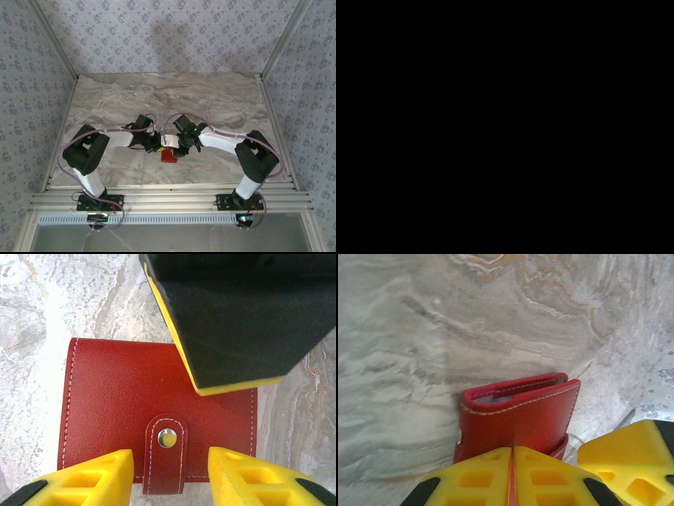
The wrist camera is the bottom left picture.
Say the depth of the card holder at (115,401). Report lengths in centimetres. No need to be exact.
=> around 10 cm
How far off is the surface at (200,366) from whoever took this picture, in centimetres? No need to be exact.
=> around 6 cm
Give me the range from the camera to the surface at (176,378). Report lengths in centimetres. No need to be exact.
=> around 10 cm
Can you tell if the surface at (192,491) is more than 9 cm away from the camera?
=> yes
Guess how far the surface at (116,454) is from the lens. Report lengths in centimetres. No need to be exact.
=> around 8 cm
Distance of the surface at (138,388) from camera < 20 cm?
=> yes
